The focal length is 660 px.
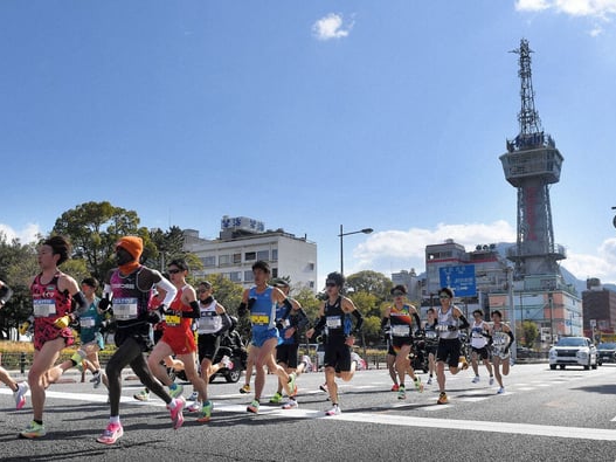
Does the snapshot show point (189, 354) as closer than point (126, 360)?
No

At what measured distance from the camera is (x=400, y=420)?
875 centimetres

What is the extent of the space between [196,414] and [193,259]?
63734mm

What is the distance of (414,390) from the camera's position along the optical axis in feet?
49.0

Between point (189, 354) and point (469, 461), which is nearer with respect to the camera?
point (469, 461)

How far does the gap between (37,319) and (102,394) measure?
5.70 meters

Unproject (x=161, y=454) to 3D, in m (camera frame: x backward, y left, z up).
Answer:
(-5.86, 1.31, -1.99)

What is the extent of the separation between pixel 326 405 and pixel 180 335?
3741 millimetres

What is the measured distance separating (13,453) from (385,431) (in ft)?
13.2

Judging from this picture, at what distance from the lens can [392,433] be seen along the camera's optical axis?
751 centimetres

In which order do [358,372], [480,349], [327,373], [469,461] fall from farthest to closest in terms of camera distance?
[358,372]
[480,349]
[327,373]
[469,461]

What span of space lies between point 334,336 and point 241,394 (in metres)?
3.94

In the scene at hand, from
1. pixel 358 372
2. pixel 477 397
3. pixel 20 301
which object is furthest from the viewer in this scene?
pixel 20 301

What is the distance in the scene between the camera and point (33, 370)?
6.53 metres

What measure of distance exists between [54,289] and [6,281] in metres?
46.4

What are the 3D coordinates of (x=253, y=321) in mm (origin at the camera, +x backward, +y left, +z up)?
(-9740, 813, -1331)

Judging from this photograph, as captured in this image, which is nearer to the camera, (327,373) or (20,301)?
(327,373)

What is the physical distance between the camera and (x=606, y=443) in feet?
23.1

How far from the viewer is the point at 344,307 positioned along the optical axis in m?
9.89

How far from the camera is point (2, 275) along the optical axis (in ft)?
165

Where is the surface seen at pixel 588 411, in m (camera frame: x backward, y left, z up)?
(-10.52, -4.42, -2.84)

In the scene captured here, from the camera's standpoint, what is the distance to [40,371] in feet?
21.6

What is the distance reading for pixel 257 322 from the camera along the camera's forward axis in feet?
31.5
